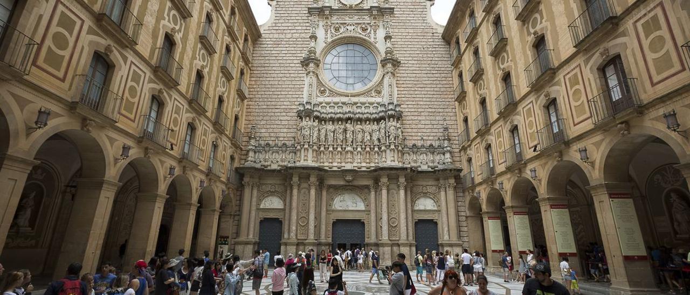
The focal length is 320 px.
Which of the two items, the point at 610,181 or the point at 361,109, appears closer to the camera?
the point at 610,181

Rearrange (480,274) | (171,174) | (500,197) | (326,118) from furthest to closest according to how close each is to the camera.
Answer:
(326,118) → (500,197) → (171,174) → (480,274)

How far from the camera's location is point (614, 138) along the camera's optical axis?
32.2 feet

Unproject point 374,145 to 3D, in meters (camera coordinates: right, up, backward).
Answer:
(2.03, 0.13, -22.36)

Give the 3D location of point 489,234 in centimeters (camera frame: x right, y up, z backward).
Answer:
(813, -494, -1820)

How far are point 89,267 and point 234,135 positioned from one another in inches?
489

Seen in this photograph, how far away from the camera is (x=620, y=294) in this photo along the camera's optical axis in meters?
9.57

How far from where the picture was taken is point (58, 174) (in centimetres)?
1405

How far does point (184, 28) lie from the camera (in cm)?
1461

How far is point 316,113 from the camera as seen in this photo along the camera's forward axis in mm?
22672

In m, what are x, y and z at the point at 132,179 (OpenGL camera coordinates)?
(-11.36, -1.71, -17.25)

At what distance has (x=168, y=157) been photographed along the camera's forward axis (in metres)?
13.4

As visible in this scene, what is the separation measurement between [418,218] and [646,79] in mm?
14475

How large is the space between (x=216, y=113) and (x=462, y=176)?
1597cm

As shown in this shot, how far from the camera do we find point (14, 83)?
7.25 metres

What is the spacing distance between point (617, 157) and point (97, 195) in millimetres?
16313

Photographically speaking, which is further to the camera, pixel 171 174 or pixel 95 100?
pixel 171 174

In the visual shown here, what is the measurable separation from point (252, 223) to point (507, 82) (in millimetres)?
16904

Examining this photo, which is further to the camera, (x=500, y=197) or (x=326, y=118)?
(x=326, y=118)

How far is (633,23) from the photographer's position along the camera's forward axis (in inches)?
367

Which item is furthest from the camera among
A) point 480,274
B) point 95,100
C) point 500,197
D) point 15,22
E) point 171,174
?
point 500,197

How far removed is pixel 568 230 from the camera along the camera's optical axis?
12656mm

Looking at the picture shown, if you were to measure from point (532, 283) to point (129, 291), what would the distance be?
18.8 ft
